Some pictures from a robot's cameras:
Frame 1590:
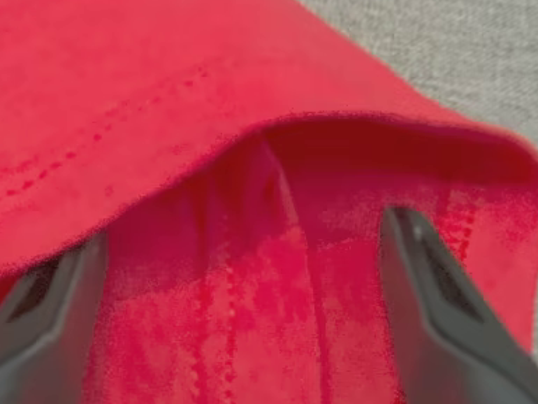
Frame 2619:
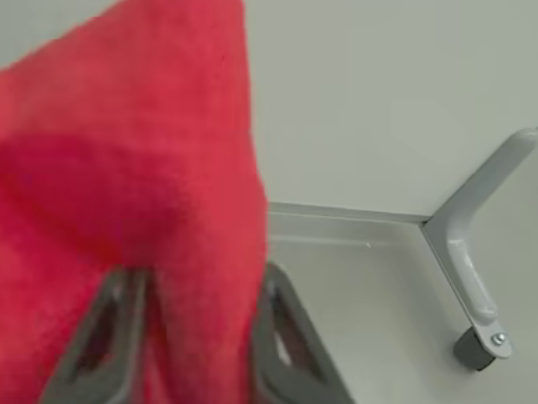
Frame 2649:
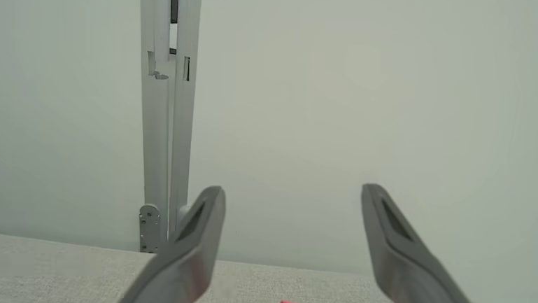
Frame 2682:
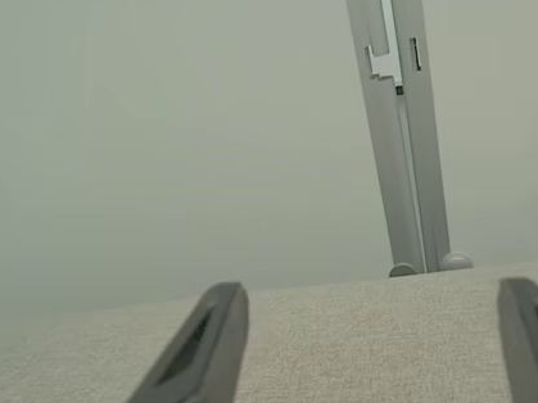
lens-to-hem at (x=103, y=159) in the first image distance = 0.102 m
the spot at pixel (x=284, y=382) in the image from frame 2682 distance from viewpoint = 0.364 m
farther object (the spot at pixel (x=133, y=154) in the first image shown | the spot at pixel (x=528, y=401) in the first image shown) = The spot at pixel (x=133, y=154) in the first image shown
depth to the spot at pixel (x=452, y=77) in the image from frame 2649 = 0.525 m
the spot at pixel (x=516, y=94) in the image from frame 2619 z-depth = 0.869 m
